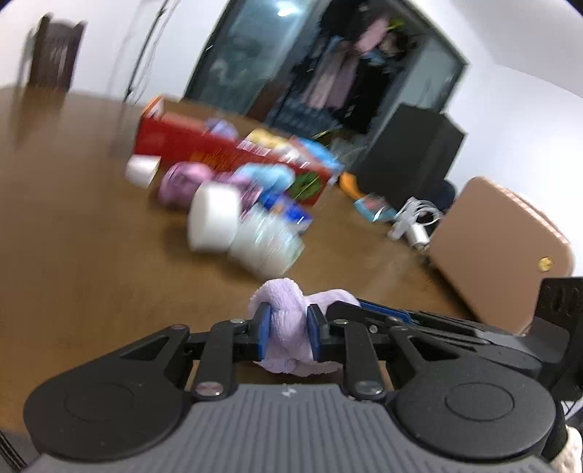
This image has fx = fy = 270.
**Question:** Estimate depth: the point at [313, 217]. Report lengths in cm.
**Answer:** 44.7 centimeters

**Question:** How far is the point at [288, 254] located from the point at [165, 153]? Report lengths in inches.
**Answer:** 9.2 inches

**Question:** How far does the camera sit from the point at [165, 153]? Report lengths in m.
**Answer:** 0.337 meters

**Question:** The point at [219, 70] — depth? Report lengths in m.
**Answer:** 1.698 meters

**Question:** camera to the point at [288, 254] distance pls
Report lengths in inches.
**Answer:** 9.9 inches

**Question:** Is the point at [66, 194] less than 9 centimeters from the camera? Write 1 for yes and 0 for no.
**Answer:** 0

